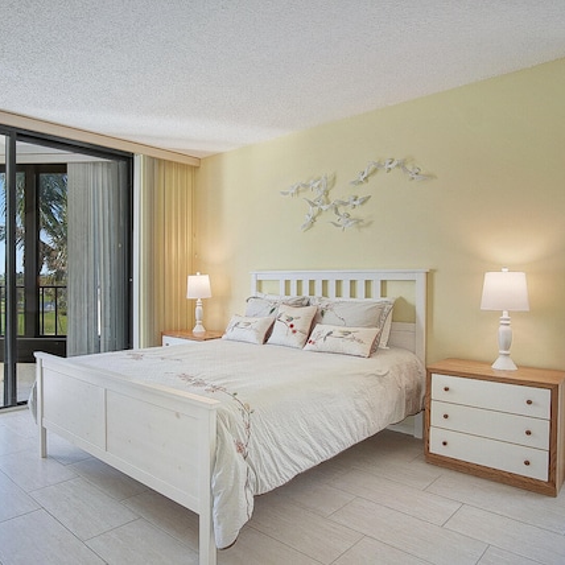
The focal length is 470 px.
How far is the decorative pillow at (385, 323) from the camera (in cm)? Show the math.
Endpoints: (388, 298), (384, 348)
True size ≈ 37.8 cm
Size in the image = √((388 - 384)² + (348 - 298)²) = 50 px
Distance = focal length × true size / size in the image = 470 × 37.8 / 50 = 355.3 cm
